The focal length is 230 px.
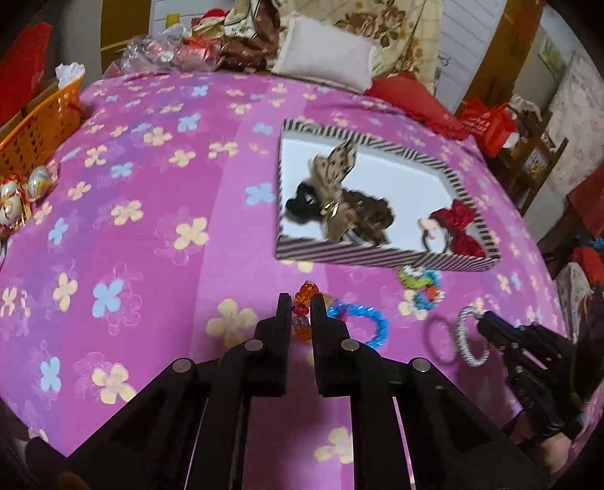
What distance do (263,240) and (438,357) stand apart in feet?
0.72

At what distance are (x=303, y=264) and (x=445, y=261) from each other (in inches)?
6.63

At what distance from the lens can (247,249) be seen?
217 millimetres

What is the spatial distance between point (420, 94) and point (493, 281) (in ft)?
2.49

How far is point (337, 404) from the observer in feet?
0.50

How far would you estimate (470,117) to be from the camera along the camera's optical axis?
3.075 feet

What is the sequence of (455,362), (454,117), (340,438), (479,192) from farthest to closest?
(454,117)
(479,192)
(455,362)
(340,438)

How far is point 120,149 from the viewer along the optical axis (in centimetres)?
25.8

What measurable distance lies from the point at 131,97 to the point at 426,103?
3.053ft

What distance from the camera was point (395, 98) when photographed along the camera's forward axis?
0.67 m

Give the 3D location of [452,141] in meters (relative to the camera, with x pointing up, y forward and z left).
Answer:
(0.373, 0.632, -0.544)

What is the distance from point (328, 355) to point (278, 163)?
0.28 m

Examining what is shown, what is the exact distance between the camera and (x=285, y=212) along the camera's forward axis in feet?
0.82

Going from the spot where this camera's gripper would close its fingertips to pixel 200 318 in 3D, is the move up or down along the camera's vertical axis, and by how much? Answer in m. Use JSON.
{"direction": "down", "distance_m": 0.023}

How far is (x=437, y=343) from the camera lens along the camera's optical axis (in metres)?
0.20

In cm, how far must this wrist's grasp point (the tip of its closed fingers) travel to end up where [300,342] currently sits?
6.4

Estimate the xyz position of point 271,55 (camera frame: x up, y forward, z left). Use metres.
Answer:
(0.741, 0.672, 0.108)

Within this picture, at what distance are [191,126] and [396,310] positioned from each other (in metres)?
0.39

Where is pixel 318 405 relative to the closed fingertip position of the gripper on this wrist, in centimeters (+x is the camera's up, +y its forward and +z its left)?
(-8.8, 1.9, -1.5)

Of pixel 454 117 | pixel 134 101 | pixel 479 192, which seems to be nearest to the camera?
pixel 134 101

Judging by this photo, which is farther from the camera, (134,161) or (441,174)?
(441,174)

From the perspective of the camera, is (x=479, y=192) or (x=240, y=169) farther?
(x=479, y=192)

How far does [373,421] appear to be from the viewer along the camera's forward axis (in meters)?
0.04

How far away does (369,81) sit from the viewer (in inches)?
29.93

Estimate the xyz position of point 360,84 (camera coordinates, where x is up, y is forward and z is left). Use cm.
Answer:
(65.0, 74.5, -24.6)

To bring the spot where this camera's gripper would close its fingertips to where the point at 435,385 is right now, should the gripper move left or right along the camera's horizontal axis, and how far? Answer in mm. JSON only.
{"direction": "right", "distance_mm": 40}

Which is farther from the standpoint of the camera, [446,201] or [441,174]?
[441,174]
